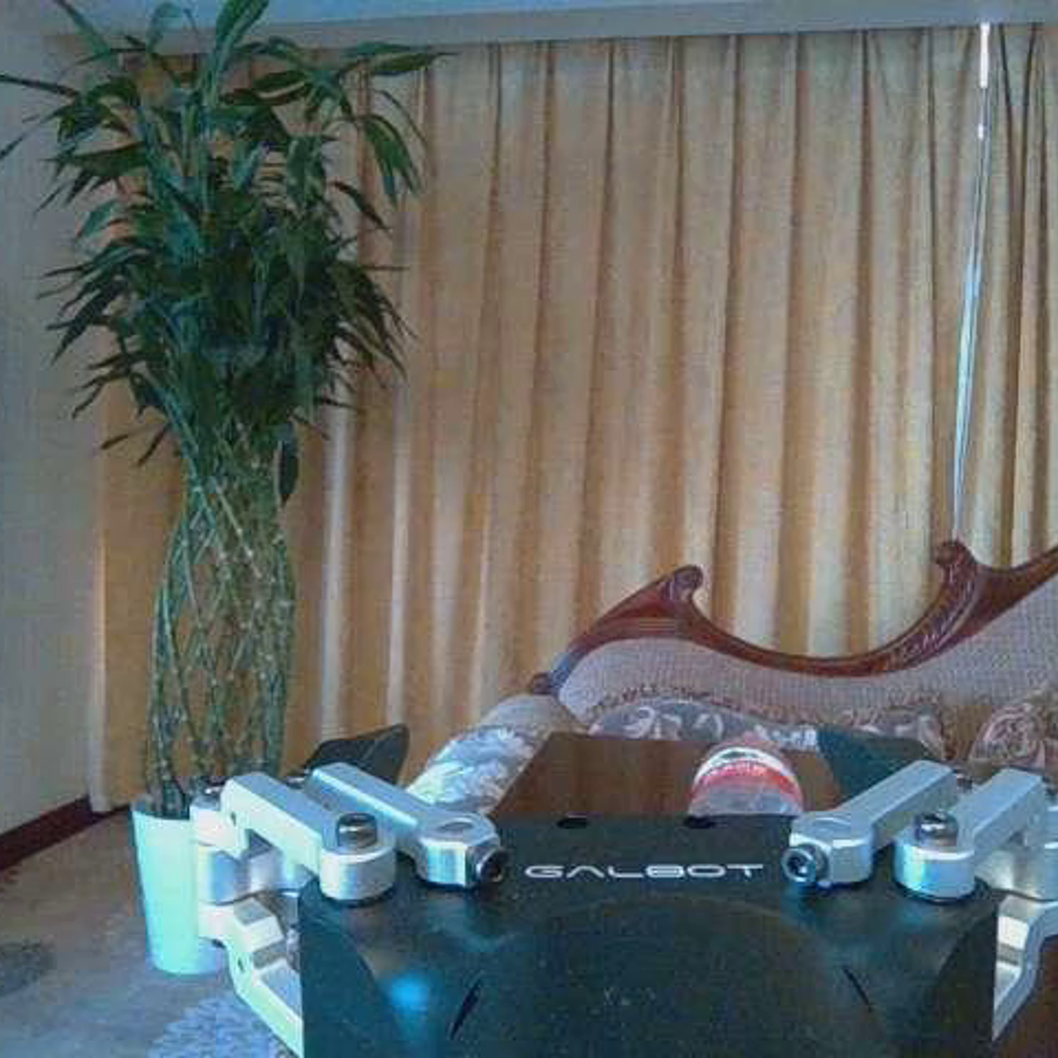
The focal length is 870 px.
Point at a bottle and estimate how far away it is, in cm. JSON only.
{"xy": [748, 776], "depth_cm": 46.8}
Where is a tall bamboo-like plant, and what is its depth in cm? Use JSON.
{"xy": [232, 296], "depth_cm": 179.6}
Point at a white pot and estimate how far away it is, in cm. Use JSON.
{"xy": [175, 959], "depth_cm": 183.7}
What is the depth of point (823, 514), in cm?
237.6
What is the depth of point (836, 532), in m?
2.37
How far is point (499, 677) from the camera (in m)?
2.52
